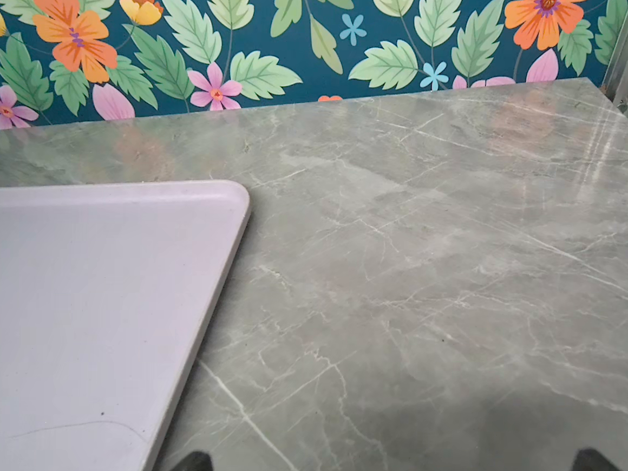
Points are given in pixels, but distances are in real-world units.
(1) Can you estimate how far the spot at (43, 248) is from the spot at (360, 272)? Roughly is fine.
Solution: 246 millimeters.
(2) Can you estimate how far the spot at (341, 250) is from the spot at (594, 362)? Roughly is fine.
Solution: 165 millimeters.
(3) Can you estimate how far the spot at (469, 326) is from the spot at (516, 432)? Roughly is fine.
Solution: 58 millimeters.
